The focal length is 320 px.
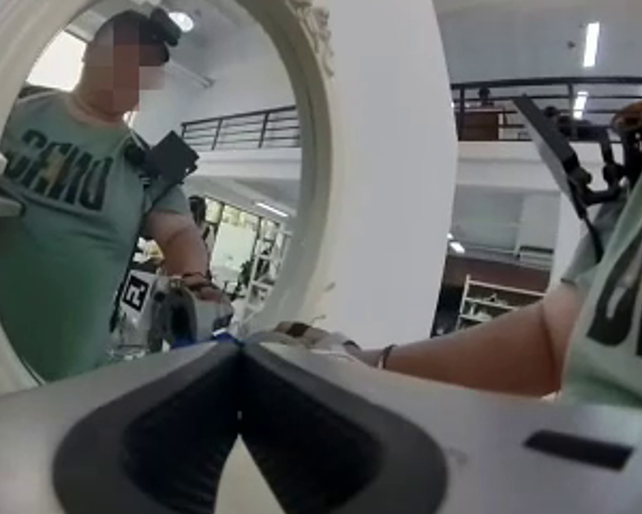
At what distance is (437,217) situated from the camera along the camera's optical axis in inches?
57.47

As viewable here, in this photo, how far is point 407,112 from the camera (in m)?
0.924

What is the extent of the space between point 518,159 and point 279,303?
3.963m

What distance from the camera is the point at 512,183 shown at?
11.661ft

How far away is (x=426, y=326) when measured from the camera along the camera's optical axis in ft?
5.406

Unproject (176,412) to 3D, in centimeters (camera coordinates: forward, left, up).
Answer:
(7.7, 3.5, -4.2)

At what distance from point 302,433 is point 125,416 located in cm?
4.7

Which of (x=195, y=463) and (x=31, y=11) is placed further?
(x=31, y=11)

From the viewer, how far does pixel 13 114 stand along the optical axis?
15.3cm

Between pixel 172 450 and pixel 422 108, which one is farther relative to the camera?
pixel 422 108

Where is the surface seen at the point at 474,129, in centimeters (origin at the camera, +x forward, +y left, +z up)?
(387.9, -200.5, 151.2)

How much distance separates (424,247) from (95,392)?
4.292 feet

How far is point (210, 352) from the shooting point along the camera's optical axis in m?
0.100

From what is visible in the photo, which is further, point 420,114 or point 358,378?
point 420,114

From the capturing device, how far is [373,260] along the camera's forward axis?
0.784 meters

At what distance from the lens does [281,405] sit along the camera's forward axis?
0.311 feet

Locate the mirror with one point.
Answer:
(129,183)

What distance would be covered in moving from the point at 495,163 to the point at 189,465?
4265 millimetres
